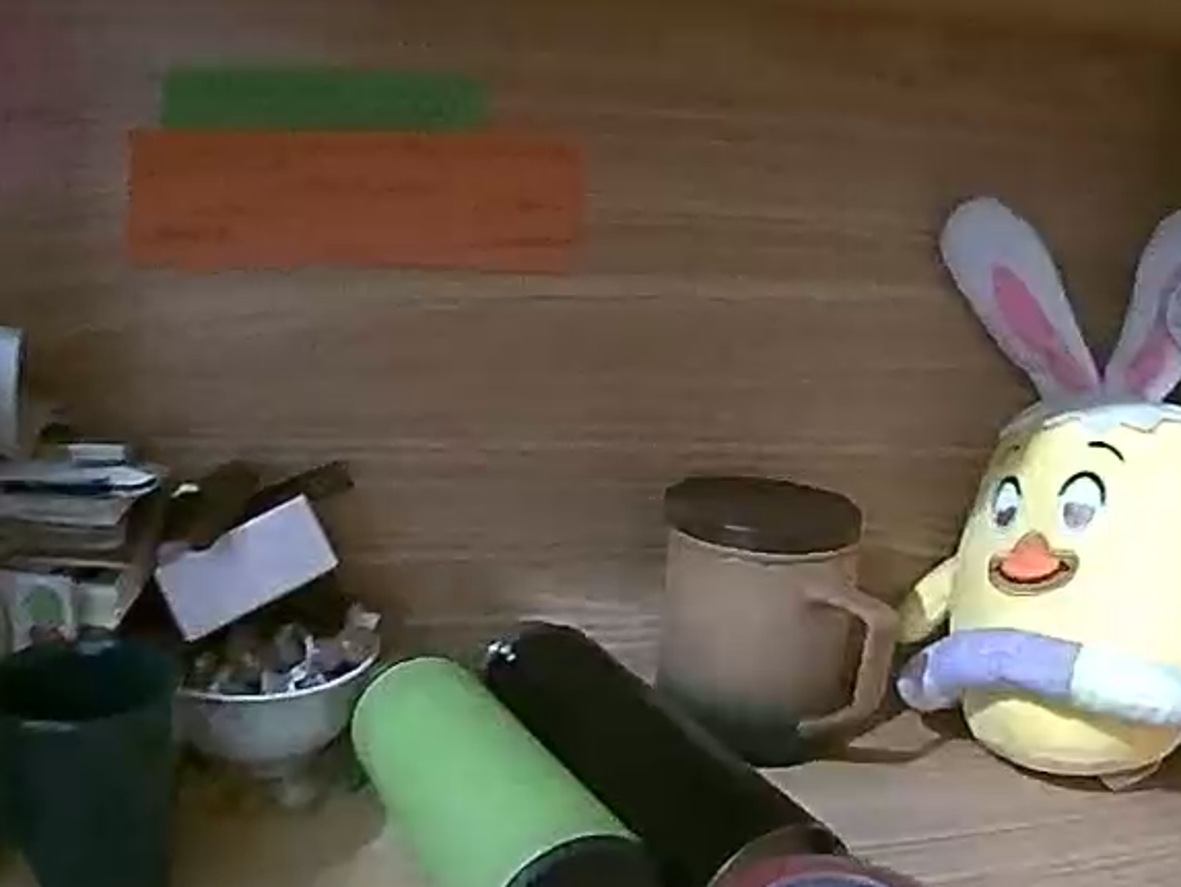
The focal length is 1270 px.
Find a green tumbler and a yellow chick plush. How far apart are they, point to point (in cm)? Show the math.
Green tumbler: pixel (532, 863), depth ≈ 38.5 cm
Yellow chick plush: pixel (1093, 593), depth ≈ 52.5 cm
Difference across the image ≈ 24.7 cm
Depth difference = 52.5 − 38.5 = 14.0 cm
Distance = √(difference across the image² + depth difference²) = √(24.7² + 14.0²) = 28.4 cm
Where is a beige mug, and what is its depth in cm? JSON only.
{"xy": [773, 630], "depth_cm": 55.4}
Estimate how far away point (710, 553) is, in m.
0.553
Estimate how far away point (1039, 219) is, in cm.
61.8
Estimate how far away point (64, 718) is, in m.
0.438
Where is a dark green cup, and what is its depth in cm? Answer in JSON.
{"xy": [52, 780], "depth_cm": 38.8}
